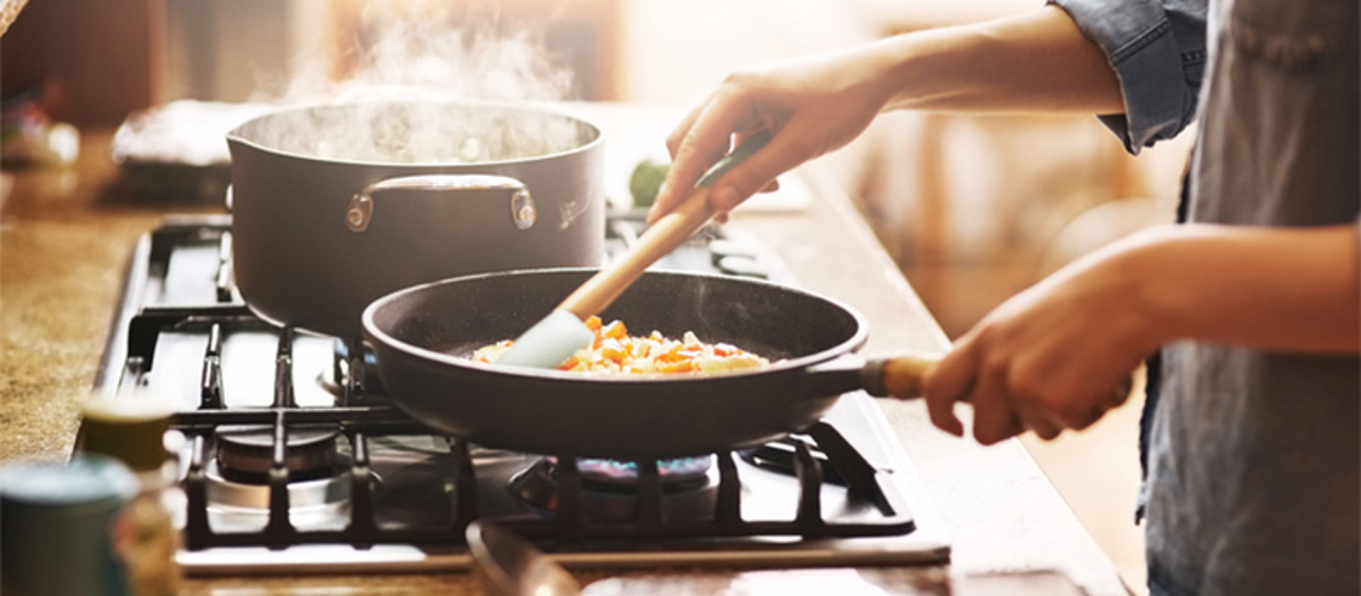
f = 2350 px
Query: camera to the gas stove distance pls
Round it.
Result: Approx. 1.4 m
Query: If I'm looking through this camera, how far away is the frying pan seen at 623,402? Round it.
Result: Approx. 1.3 m
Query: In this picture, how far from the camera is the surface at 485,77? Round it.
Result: Approx. 1.9 m
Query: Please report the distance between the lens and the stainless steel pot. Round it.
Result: Approx. 1.5 m
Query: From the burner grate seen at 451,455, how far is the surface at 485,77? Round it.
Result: Approx. 0.6 m
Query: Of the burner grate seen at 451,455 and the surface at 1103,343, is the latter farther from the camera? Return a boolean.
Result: False
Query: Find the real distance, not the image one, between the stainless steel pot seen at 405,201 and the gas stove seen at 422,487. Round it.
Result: Approx. 0.2 m
